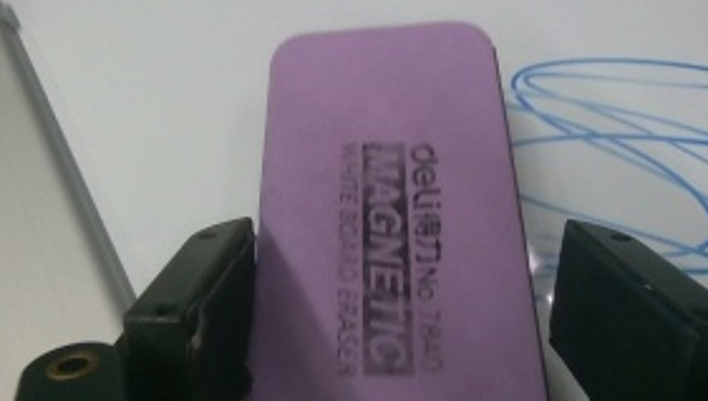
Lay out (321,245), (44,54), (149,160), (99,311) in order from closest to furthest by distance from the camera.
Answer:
(321,245), (99,311), (149,160), (44,54)

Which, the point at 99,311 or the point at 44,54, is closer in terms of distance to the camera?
the point at 99,311

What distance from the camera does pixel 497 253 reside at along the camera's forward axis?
8.4 centimetres

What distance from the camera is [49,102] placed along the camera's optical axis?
0.557 ft

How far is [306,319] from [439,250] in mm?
23

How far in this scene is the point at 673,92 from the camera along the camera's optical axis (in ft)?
0.48

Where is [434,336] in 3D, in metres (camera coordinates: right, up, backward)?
(0.012, -0.020, -0.080)

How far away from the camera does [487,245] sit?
0.09 metres

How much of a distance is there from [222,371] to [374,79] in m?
0.06

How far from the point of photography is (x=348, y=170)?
0.09 meters

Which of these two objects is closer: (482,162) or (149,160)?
(482,162)

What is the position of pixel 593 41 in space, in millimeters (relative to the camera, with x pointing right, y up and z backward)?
(67, 45, -156)

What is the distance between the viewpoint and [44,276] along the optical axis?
0.452 ft

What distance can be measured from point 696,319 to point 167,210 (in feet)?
0.40

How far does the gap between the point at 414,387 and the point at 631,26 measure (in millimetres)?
131

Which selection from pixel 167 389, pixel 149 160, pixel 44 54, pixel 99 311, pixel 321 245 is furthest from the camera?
pixel 44 54

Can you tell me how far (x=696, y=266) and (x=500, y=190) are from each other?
0.215ft

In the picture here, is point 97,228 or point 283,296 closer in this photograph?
point 283,296

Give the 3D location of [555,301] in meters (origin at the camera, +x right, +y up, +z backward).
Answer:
(0.034, -0.017, -0.093)

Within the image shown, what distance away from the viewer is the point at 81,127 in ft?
0.54

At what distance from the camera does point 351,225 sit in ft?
0.29

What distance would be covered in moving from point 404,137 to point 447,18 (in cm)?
8.7

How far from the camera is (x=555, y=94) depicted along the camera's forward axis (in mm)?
149
